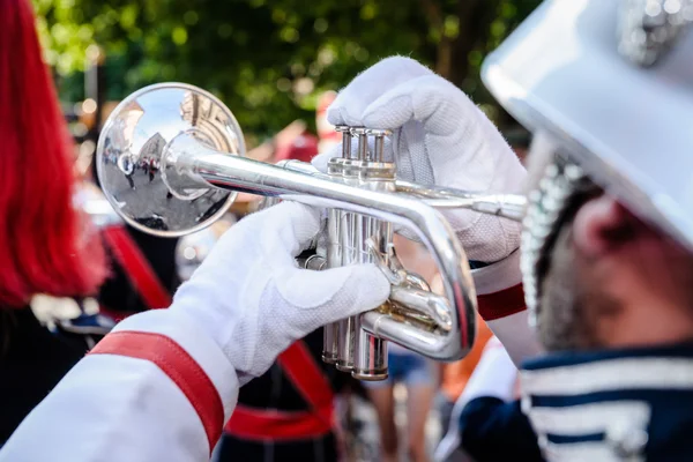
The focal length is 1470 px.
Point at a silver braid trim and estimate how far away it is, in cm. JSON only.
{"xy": [545, 224], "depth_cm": 87.4}
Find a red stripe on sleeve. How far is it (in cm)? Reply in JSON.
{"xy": [173, 371], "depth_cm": 102.6}
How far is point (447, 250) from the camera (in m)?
0.957
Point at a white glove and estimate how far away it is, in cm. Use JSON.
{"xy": [272, 288], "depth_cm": 106.4}
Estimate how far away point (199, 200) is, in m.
1.280
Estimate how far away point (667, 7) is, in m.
0.779
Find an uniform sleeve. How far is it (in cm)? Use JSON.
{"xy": [506, 307], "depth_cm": 121.9}
